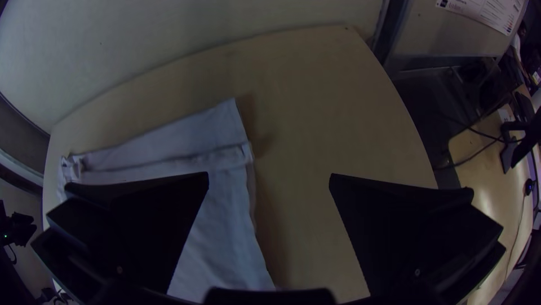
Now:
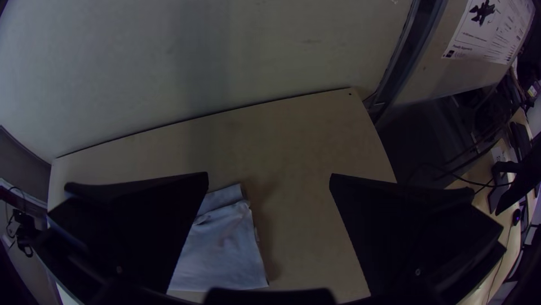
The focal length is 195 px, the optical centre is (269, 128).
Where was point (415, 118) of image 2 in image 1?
[419, 90]
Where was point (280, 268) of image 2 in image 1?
[281, 194]
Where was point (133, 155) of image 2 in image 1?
[131, 96]
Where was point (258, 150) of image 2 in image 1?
[256, 72]
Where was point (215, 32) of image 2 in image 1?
out of view
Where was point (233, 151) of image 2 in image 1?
[230, 75]
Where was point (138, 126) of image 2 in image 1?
[138, 71]
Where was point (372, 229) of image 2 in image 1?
on the gripper
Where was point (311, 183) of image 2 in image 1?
[313, 98]
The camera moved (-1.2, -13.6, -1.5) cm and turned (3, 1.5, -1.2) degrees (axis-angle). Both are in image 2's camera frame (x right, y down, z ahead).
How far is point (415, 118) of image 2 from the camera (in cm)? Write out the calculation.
Match in image 1: (419, 90)
Lens distortion: too large to triangulate
Estimated depth ~ 129.0 cm
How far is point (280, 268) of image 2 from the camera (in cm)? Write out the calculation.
Match in image 1: (281, 194)
Lens distortion: too large to triangulate
Estimated depth ~ 27.8 cm
